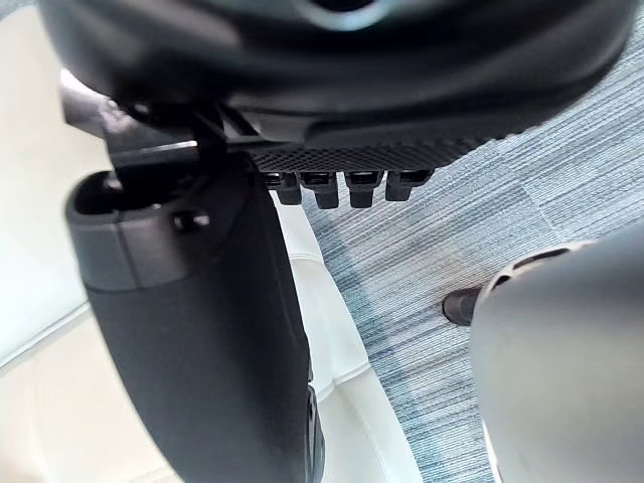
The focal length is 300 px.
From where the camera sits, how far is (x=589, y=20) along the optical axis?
0.04 metres

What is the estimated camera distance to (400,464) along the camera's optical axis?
42.7 cm

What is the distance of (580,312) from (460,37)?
0.07 m

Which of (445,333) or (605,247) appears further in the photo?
(445,333)

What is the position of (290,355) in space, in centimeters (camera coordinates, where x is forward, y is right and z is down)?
(6.4, -0.8, 2.3)

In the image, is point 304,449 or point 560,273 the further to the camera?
point 560,273

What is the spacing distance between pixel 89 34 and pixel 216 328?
46 mm

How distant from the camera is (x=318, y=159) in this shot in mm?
69

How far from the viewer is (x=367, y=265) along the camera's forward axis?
2.119 feet

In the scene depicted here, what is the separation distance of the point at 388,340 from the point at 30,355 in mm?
548

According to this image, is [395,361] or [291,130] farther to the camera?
[395,361]

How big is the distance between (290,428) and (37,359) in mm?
449

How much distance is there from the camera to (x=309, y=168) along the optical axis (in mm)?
76

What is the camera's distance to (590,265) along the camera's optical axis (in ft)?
0.26

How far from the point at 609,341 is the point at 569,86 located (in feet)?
0.16

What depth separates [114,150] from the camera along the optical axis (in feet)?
0.16

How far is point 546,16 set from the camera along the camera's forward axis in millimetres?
42

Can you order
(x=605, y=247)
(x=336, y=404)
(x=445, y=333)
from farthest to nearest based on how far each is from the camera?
(x=445, y=333), (x=336, y=404), (x=605, y=247)

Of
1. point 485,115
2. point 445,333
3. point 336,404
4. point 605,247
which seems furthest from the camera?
point 445,333

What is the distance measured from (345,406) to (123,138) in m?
0.40

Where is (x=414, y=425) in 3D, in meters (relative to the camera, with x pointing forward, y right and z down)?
(0.588, 0.163, 0.348)

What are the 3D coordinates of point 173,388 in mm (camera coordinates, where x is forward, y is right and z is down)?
(52, -26, 24)

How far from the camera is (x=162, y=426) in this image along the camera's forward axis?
55 millimetres
